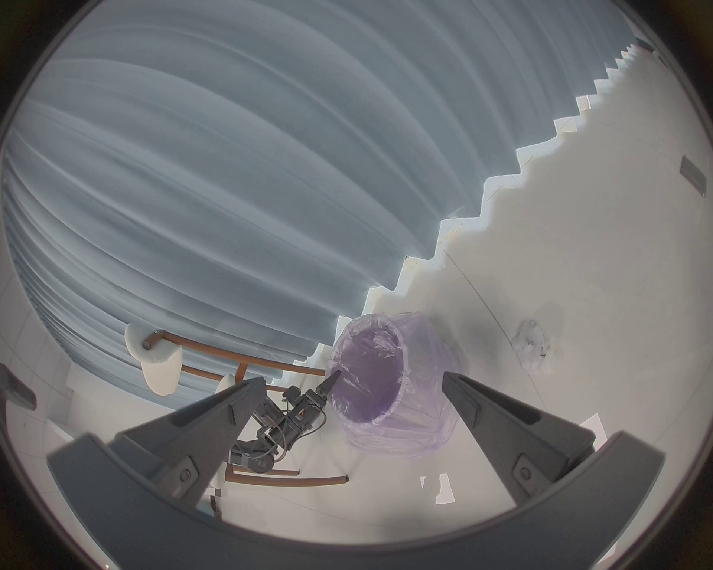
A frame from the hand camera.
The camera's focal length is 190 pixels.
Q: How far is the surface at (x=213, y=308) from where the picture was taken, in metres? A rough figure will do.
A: 0.64
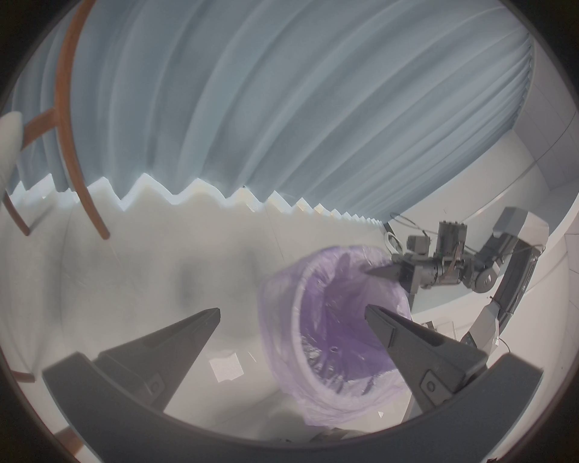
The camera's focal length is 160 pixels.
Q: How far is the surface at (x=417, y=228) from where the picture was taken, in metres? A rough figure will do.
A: 1.83
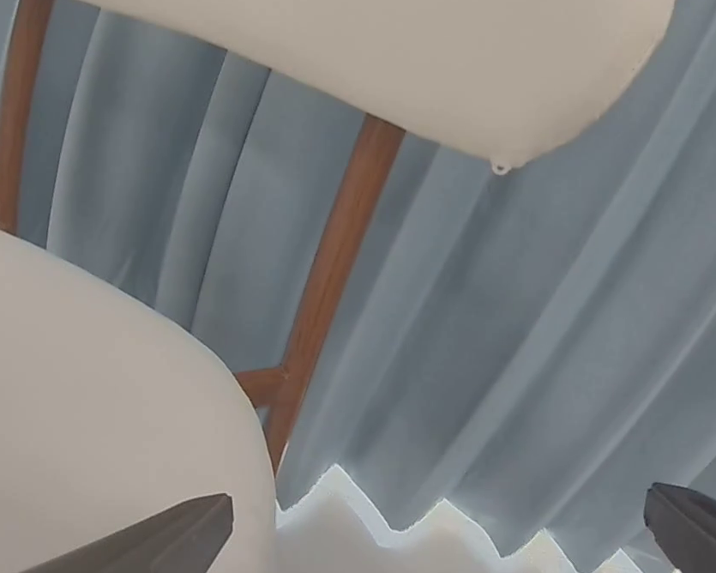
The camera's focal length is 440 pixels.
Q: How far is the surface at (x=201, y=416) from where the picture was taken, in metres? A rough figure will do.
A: 0.25
